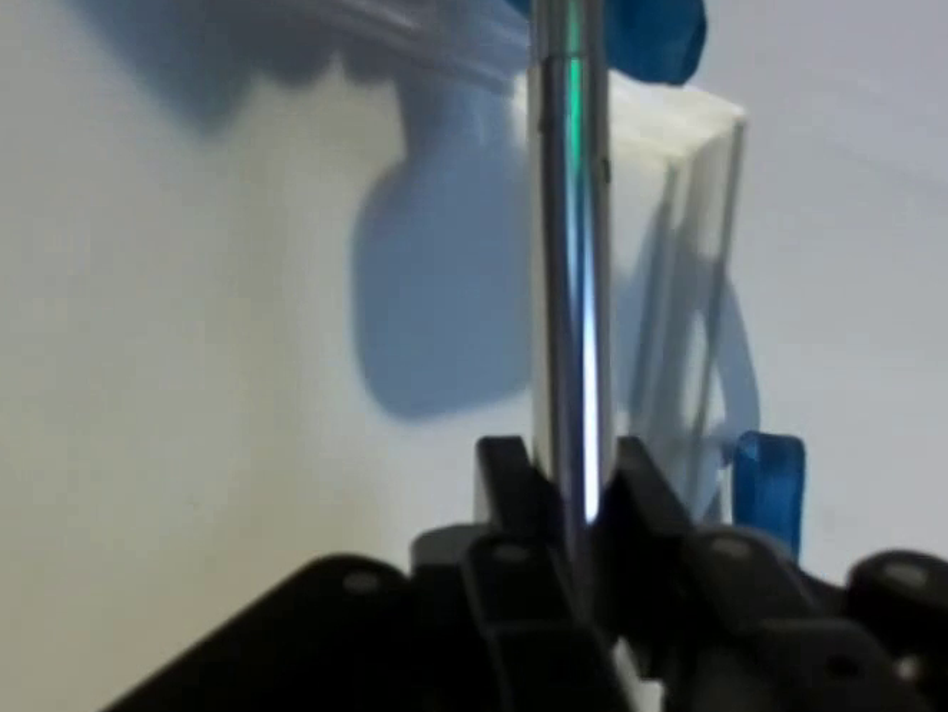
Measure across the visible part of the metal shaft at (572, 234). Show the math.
Real span ~ 1.2 cm
Endpoints: (531, 235), (609, 234)
Apparent span = sqrt((609 - 531)**2 + (235 - 234)**2) = 78 px
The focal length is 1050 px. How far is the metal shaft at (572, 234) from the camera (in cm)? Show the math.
Distance = focal length * real span / apparent span = 1050 * 1.2 / 78 = 16.2 cm
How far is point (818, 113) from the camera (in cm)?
28.4
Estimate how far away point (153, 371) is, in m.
0.235
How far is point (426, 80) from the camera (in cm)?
26.6
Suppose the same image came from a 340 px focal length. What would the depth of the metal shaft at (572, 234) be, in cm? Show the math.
Distance = focal length * real span / apparent span = 340 * 1.2 / 78 = 5.2 cm
